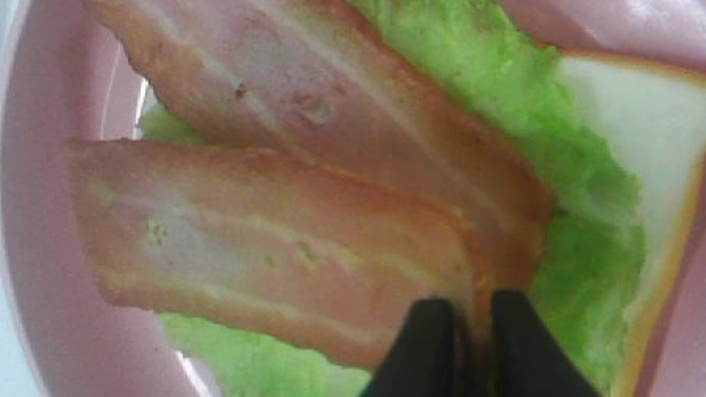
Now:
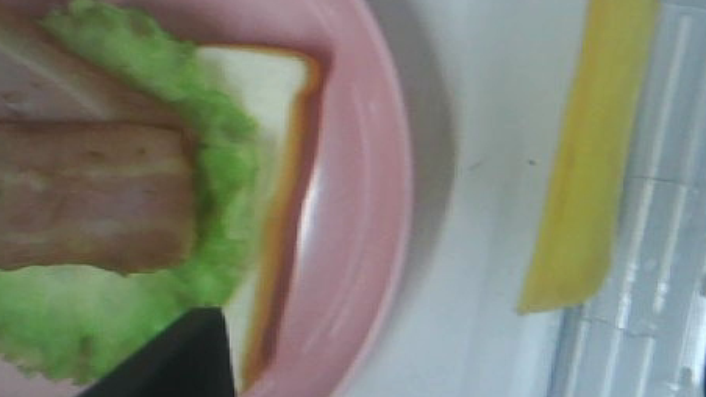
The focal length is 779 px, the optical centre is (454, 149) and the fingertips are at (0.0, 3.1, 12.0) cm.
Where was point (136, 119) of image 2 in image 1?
[469, 162]
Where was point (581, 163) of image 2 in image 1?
out of view
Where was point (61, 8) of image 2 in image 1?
out of view
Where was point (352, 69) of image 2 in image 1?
out of view
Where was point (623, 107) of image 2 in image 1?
out of view
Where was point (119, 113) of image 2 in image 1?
[445, 143]
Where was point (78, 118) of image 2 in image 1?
[390, 143]
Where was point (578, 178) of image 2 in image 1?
out of view
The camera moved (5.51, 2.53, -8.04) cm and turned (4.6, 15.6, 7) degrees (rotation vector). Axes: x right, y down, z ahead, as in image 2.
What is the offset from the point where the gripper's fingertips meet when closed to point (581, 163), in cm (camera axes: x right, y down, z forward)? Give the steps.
Match in image 1: out of view, so can't triangulate
Depth by eye: about 18.9 cm
Right of the camera = (x - centre x) * depth / focal length = (581 - 454) * 18.9 / 779 = 3.1 cm
Down from the camera = (y - centre y) * depth / focal length = (163 - 149) * 18.9 / 779 = 0.3 cm
Offset = (right, down, depth) - fingertips = (3.1, 0.3, 18.9) - (0.0, 3.1, 12.0) = (3.1, -2.8, 6.9) cm
Between the fingers? no
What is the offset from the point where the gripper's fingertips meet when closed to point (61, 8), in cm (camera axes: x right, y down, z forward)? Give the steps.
Match in image 1: out of view, so can't triangulate
Depth by eye: about 23.6 cm
Right of the camera = (x - centre x) * depth / focal length = (61 - 454) * 23.6 / 779 = -11.9 cm
Down from the camera = (y - centre y) * depth / focal length = (8 - 149) * 23.6 / 779 = -4.3 cm
Offset = (right, down, depth) - fingertips = (-11.9, -4.3, 23.6) - (0.0, 3.1, 12.0) = (-11.9, -7.4, 11.6) cm
Between the fingers? no
